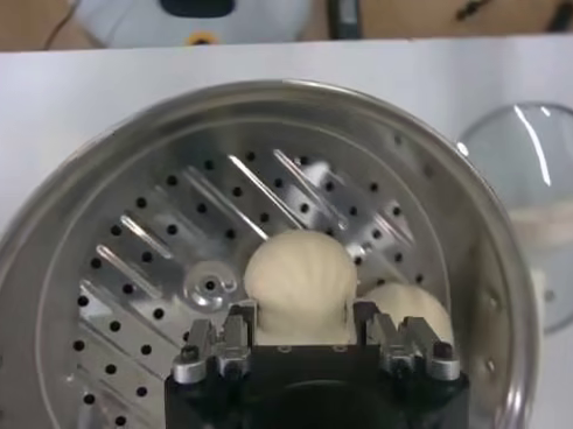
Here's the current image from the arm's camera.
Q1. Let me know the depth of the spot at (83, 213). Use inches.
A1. 8.7 in

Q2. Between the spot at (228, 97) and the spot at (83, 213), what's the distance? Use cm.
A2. 11.3 cm

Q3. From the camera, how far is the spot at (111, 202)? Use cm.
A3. 22.8 cm

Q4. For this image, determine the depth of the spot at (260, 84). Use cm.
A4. 18.1 cm

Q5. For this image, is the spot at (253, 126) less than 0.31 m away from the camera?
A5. Yes

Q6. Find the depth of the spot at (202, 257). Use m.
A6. 0.244 m

